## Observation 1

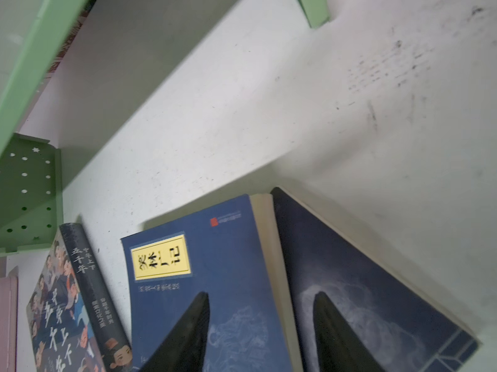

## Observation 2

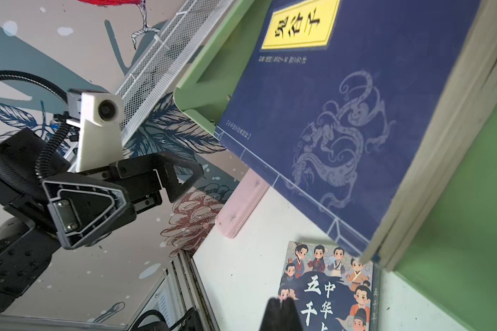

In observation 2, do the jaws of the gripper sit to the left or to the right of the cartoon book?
left

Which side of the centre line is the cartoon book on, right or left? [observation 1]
left

